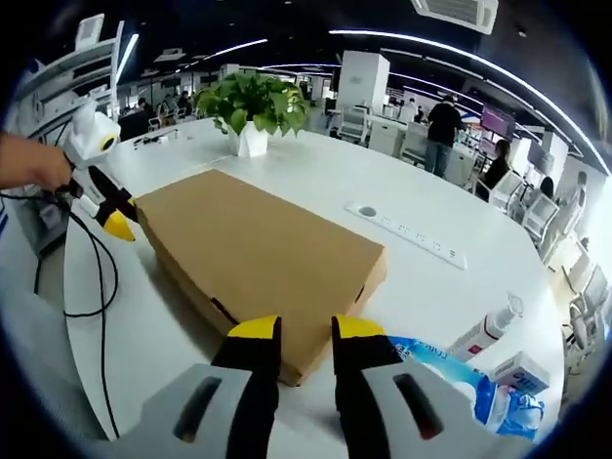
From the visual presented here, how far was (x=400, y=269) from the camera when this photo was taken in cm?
30.9

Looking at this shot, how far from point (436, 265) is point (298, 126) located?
1.750 ft

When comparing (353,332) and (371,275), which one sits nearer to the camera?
(353,332)

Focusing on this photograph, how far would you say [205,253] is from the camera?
165 millimetres

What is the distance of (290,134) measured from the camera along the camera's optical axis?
993 millimetres

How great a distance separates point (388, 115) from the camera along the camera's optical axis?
14.362 ft

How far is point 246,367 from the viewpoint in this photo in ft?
0.212

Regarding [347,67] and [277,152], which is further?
[347,67]

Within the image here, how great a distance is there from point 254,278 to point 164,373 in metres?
0.161

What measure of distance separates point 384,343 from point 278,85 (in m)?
0.660

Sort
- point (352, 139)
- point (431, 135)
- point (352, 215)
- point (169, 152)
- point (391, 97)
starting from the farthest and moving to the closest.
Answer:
point (391, 97)
point (352, 139)
point (431, 135)
point (169, 152)
point (352, 215)

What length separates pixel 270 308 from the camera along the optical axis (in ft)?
0.433

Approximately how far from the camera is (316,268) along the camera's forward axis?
0.167 m

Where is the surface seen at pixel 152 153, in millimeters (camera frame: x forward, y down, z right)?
(679, -333, -679)

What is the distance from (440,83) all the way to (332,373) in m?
6.853

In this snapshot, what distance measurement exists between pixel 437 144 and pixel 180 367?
2.917m

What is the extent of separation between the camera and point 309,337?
11.7 cm

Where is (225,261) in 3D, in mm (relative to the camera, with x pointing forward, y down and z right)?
(162, 27, -67)

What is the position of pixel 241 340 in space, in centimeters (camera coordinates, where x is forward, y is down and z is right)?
(8.2, 5.2, -3.0)

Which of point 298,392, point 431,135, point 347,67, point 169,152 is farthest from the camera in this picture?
point 347,67

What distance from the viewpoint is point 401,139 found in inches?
103.82

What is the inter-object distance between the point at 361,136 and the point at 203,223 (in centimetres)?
314.3

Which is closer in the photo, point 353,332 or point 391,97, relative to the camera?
point 353,332
